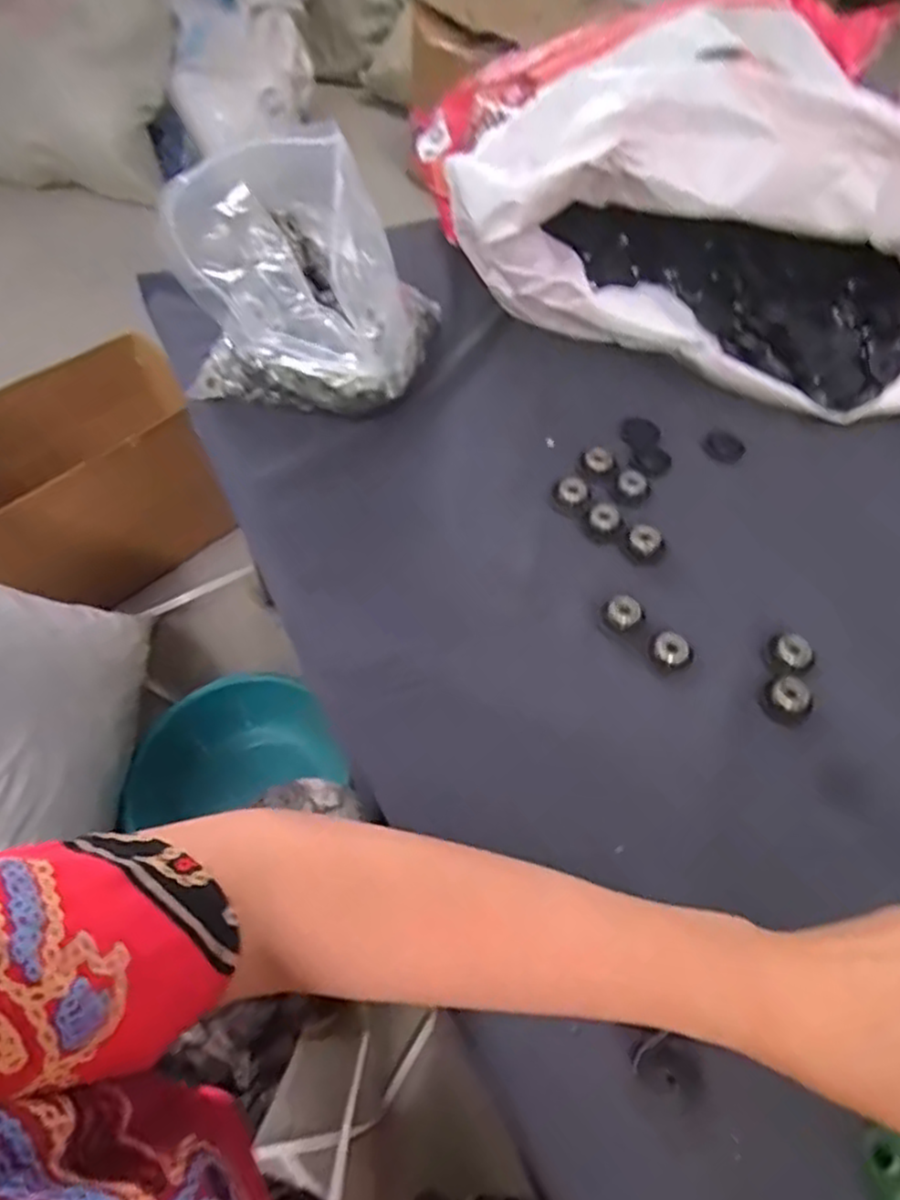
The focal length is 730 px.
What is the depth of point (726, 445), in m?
0.60
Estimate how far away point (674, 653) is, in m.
0.48
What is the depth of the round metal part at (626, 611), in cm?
49.5
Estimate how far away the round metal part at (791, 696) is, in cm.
46.4
